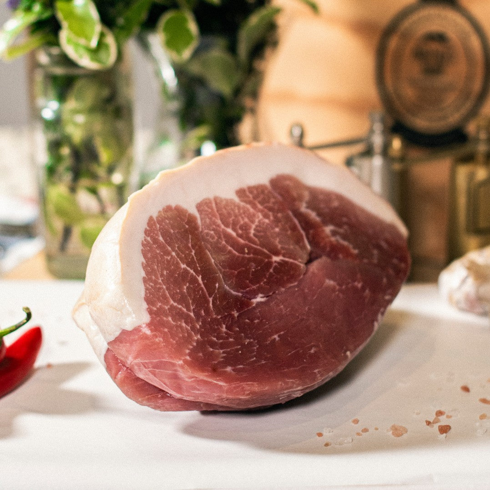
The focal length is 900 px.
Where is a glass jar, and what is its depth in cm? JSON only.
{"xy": [78, 152], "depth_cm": 70.6}
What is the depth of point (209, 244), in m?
0.500
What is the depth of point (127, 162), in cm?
72.4
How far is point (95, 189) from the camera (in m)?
0.711
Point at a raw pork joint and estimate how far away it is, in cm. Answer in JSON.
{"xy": [240, 279], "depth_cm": 50.2}
